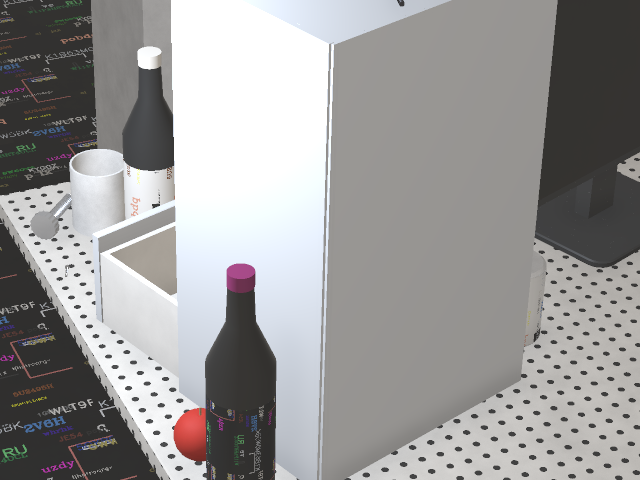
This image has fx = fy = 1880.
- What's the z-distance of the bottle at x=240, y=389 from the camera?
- The camera sees the bottle at x=240, y=389 at a depth of 1.98m.
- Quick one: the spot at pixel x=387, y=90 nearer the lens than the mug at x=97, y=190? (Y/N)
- Y
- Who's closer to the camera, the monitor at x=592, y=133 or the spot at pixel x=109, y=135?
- For the monitor at x=592, y=133 versus the spot at pixel x=109, y=135, closer to the camera is the monitor at x=592, y=133.
